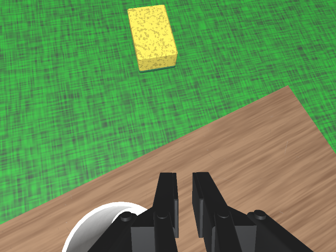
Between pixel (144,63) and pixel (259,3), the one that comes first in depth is pixel (144,63).
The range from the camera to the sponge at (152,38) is 0.299 m.
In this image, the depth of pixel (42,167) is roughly 0.277 m.
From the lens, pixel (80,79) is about 0.316 m away.
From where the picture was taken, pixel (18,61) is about 0.317 m away.
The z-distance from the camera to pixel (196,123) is 0.309 m.
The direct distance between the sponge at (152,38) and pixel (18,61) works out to 0.211 m.
